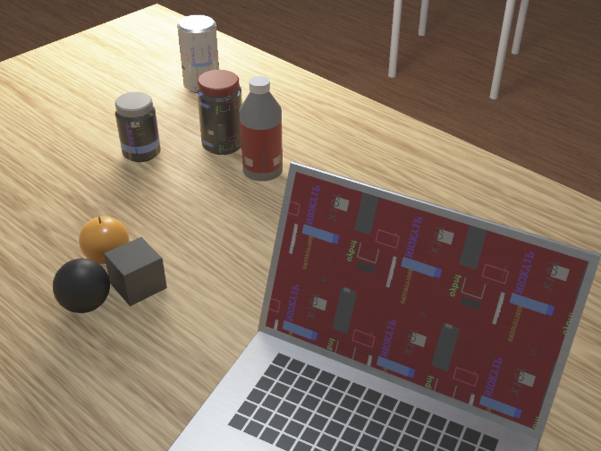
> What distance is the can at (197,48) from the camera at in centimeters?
130.9
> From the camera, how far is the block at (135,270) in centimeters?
93.3
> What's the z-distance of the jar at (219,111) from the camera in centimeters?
116.1
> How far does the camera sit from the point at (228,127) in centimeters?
118.2
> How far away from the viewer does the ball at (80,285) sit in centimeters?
90.8
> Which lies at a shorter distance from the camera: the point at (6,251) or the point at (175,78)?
point at (6,251)
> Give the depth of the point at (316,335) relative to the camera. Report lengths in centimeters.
87.8
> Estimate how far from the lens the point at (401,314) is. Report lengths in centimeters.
82.8
